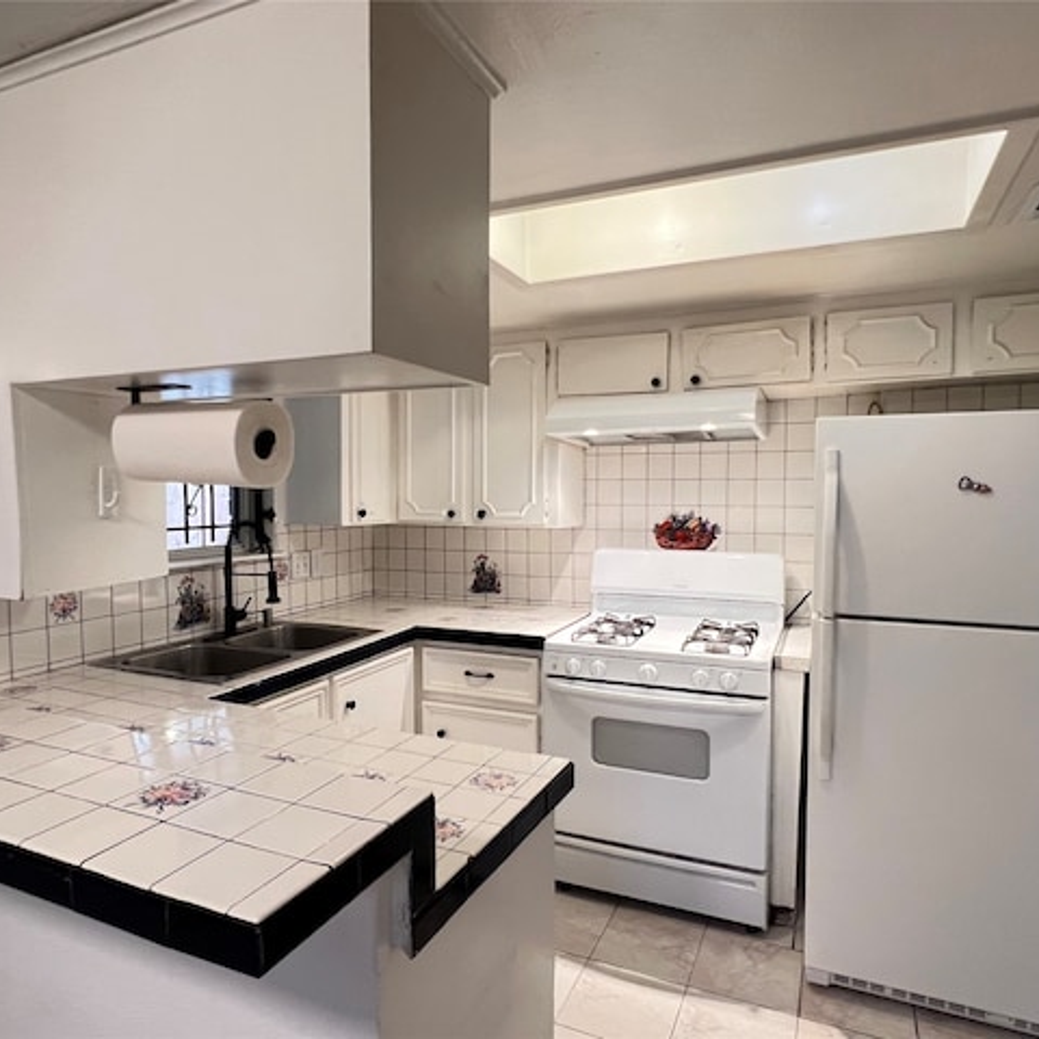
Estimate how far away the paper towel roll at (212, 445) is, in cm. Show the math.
Opposite edges: (109, 445), (294, 445)
Physical size ≈ 29.7 cm
Size in pixels = 294 − 109 = 185 px
Focal length ≈ 720 px
Distance from the camera = focal length × physical size / size in pixels = 720 × 29.7 / 185 = 115.6 cm
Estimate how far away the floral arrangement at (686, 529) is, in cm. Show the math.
Opposite edges: (652, 531), (721, 531)
Physical size ≈ 28.4 cm
Size in pixels = 721 − 652 = 69 px
Distance from the camera = focal length × physical size / size in pixels = 720 × 28.4 / 69 = 296.3 cm
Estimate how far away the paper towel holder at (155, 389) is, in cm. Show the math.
Opposite edges: (128, 398), (191, 386)
Physical size ≈ 11.0 cm
Size in pixels = √((191 − 128)² + (398 − 386)²) = 64 px
Distance from the camera = focal length × physical size / size in pixels = 720 × 11.0 / 64 = 123.8 cm
